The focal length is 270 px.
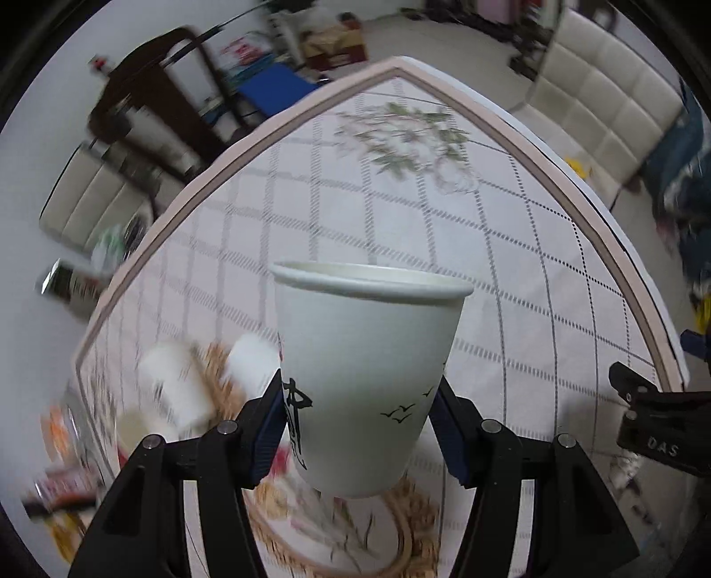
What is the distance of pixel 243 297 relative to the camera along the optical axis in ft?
0.958

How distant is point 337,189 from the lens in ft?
0.971

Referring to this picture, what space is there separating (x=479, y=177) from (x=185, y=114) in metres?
0.908

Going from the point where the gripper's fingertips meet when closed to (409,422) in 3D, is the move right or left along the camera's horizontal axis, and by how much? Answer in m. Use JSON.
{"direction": "right", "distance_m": 0.018}

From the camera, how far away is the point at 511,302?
9.44 inches

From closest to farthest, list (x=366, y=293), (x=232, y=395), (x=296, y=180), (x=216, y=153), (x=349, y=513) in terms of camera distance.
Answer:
(x=366, y=293), (x=349, y=513), (x=232, y=395), (x=296, y=180), (x=216, y=153)

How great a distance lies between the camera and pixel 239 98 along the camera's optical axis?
114.3 centimetres

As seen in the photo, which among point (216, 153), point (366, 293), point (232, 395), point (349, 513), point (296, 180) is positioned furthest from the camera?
point (216, 153)

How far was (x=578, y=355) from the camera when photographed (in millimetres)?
215

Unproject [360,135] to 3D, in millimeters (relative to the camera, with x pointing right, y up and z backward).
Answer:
(5, 214, -307)

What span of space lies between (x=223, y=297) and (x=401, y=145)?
11.12 inches

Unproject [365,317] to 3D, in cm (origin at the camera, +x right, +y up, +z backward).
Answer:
(0.2, -0.4, -6.8)

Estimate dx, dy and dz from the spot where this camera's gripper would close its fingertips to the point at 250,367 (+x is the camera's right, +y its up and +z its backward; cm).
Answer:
(-8.9, -2.1, -8.4)

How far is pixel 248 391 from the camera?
21.6cm

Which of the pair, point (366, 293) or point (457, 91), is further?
point (457, 91)

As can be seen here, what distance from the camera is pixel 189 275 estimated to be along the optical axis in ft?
1.032

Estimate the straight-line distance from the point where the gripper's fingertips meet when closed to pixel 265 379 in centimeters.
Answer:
10.8

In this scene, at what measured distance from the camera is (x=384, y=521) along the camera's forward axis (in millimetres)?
219

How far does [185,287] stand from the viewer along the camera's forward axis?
0.313m

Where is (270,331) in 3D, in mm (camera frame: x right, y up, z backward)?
(-91, -32, -278)

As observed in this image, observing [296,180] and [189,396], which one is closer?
[189,396]

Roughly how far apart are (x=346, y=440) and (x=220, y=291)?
10.85 inches

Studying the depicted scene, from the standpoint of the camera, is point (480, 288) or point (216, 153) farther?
point (216, 153)

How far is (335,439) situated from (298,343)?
3.7 centimetres

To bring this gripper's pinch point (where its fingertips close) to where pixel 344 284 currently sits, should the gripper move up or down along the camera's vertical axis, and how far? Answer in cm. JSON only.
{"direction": "up", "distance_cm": 3.9}

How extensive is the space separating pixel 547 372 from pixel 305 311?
0.858ft

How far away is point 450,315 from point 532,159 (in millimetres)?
324
